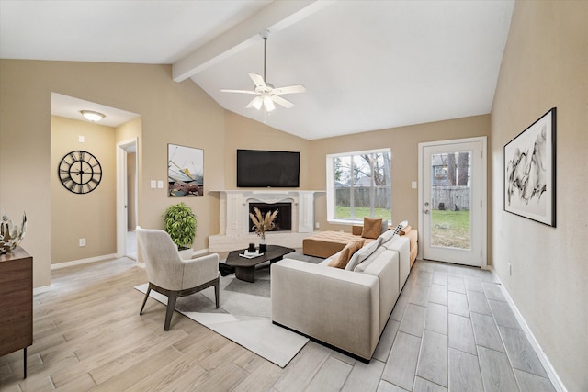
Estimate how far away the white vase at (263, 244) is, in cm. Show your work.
Endpoints: (263, 234), (262, 254)
Real span ≈ 28.6 cm
Span in pixels = sqrt((263 - 262)^2 + (254 - 234)^2) = 20 px
Focal length ≈ 240 px
Depth = focal length * real span / span in pixels = 240 * 28.6 / 20 = 343.2 cm
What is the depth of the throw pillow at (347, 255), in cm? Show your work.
Endpoints: (361, 238), (335, 268)
Real span ≈ 38.3 cm
Span in pixels = sqrt((361 - 335)^2 + (268 - 238)^2) = 40 px
Depth = focal length * real span / span in pixels = 240 * 38.3 / 40 = 229.8 cm
